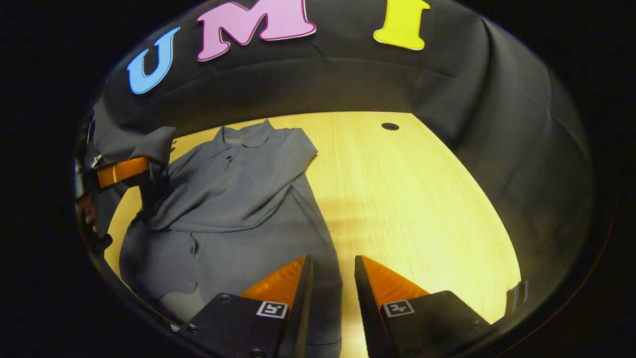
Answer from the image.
(1) Could you tell me how far apart the grey shirt @ x=235, y=201 and the spot at x=289, y=113 really are, in cm? Round it.
Solution: 43
(2) Looking at this photo, what's the depth of the wooden table @ x=415, y=201, in cm? Round it.
Solution: 25
(3) Let me know the depth of the grey shirt @ x=235, y=201. Give it in cm. Round it.
Solution: 26
(4) How far into the scene is the spot at x=318, y=305, counting from the camera, in cm? Round it.
Solution: 15
(5) Depth reading at the spot at x=278, y=247, in cm? Round it.
Solution: 22
(6) Please tell me whether the spot at x=436, y=287 or the spot at x=250, y=66 is farther from the camera.
Solution: spot at x=250, y=66
(7) What's the depth to the spot at x=289, y=113, in cm? Round it.
Solution: 57
